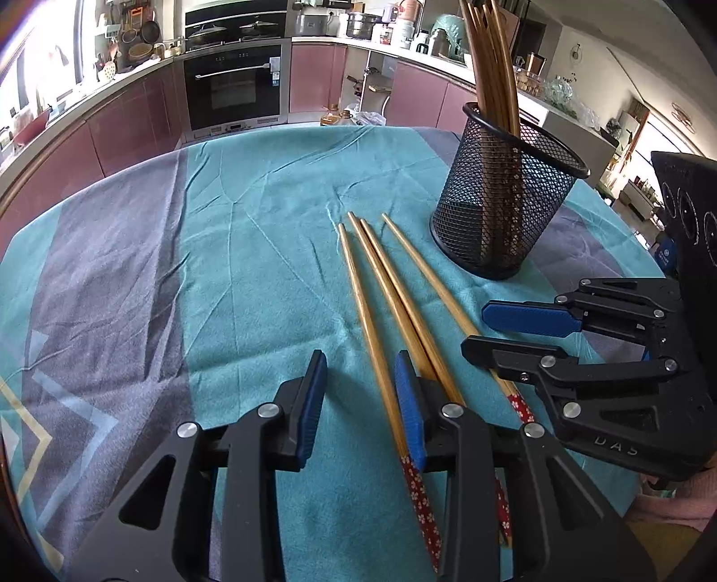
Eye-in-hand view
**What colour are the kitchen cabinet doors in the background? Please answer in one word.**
Pink

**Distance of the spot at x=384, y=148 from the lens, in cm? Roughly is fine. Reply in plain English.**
Close to 26 cm.

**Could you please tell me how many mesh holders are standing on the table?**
Just one.

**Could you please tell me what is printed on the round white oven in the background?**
The oven is rectangular and black and silver, not round and white.

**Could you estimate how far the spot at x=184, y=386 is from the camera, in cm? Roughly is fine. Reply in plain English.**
It's roughly 10 cm from the lens.

